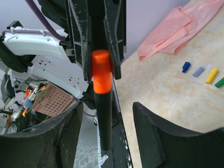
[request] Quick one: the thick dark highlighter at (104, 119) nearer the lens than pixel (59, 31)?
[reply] Yes
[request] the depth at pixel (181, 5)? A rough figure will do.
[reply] It's 66 cm away.
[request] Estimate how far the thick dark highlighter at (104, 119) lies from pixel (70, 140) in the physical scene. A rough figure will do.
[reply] Estimated: 4 cm.
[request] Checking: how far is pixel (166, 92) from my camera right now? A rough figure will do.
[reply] I'd estimate 42 cm.
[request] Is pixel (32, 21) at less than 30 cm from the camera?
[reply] No
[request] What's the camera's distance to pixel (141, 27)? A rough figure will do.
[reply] 71 cm.
